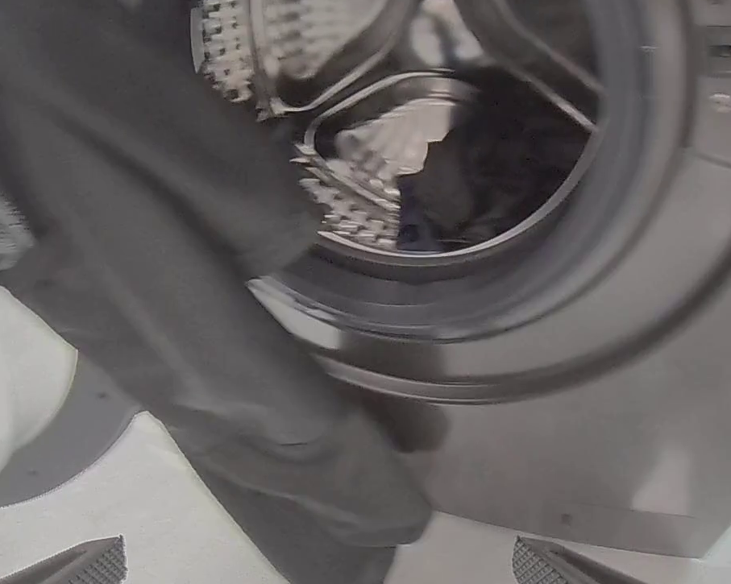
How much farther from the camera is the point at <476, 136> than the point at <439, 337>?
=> Roughly 6.2 cm farther from the camera.
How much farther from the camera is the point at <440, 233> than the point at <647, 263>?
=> Roughly 15.2 cm farther from the camera.
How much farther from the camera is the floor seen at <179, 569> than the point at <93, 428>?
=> Roughly 13.8 cm farther from the camera.
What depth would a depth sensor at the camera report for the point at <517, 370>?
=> 28.4 cm from the camera.
